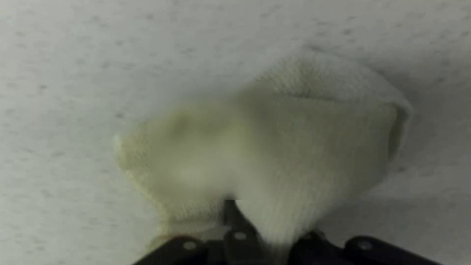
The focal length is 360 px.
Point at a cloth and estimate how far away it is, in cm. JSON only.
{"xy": [287, 146], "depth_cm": 14.0}
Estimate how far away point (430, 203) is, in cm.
19.0
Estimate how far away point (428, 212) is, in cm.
19.2
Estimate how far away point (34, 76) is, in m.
0.156
